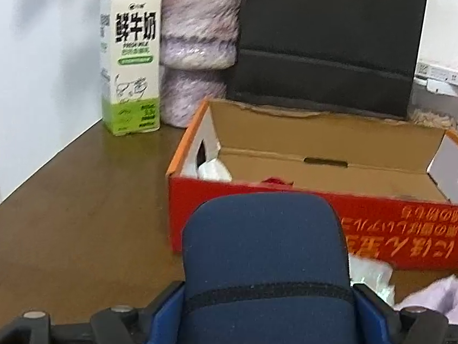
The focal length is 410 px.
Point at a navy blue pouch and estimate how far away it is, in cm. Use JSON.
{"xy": [265, 263], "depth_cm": 13.5}
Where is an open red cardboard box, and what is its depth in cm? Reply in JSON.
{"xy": [408, 227], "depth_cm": 31.3}
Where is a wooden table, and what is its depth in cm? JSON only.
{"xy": [56, 230], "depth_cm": 32.9}
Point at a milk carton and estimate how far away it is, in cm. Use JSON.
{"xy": [129, 51], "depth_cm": 50.0}
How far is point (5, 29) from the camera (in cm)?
63.2
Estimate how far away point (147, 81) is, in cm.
53.6
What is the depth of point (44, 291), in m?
0.261
